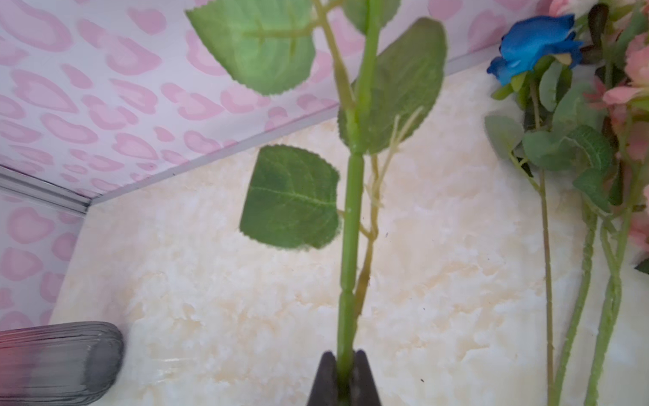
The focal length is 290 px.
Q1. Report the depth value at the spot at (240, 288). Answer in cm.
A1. ~37.2 cm

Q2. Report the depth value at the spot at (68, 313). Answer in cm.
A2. ~54.8 cm

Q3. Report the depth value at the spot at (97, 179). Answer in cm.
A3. ~63.5 cm

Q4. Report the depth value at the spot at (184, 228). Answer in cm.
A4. ~47.2 cm

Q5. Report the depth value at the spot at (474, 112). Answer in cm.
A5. ~30.0 cm

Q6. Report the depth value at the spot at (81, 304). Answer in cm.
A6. ~53.7 cm

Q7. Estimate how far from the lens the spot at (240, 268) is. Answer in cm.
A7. ~38.3 cm

